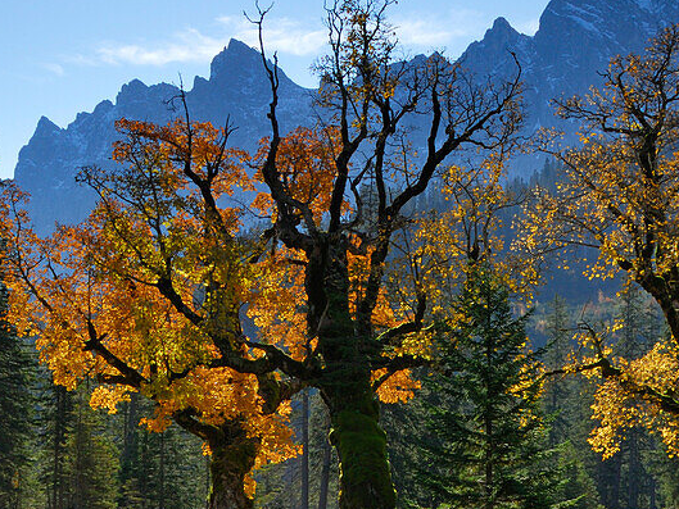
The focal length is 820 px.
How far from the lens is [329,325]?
23.1m

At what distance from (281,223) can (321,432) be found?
50.7 metres

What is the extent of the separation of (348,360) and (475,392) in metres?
5.63

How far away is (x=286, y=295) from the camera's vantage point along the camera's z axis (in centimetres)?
2646

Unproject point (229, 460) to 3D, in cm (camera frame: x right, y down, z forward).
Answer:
(-319, 608, 2431)

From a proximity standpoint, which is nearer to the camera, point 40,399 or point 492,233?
point 492,233

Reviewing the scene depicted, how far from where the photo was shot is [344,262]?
2403cm

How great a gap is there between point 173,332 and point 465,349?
26.8ft

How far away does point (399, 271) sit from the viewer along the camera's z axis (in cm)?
2361

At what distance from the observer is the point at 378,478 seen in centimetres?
2176

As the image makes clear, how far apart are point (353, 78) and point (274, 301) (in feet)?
24.0

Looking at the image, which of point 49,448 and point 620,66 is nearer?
point 620,66

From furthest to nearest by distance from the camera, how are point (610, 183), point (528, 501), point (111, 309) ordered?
1. point (111, 309)
2. point (610, 183)
3. point (528, 501)

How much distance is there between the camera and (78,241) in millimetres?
24479

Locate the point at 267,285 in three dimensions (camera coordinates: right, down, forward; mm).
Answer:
(-2127, 976, 25579)

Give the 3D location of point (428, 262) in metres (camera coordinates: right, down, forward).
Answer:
(2.57, 0.24, 23.58)

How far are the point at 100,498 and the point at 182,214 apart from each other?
35.8 meters

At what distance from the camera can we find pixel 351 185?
24574 mm

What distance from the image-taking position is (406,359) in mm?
23306

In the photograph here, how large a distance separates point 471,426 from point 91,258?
12122mm

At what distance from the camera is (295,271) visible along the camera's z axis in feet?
87.2

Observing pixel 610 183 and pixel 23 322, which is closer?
pixel 610 183

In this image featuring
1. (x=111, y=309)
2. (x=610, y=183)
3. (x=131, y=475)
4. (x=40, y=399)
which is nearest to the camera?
(x=610, y=183)
